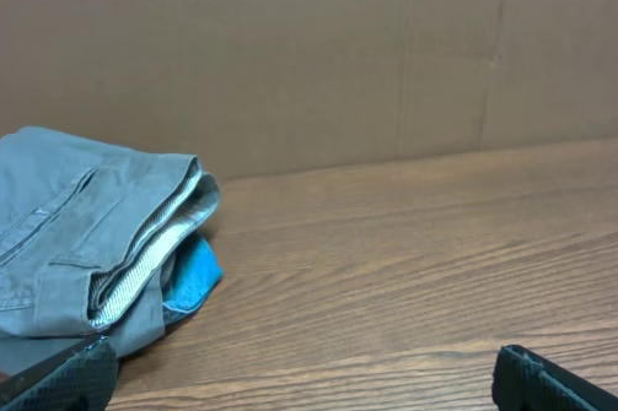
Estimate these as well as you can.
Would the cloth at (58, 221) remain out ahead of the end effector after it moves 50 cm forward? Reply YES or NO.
NO

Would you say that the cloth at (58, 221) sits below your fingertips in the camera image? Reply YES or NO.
NO

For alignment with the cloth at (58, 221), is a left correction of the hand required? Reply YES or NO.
YES

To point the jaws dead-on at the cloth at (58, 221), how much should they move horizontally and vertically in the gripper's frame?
left 21.1 cm, down 7.8 cm

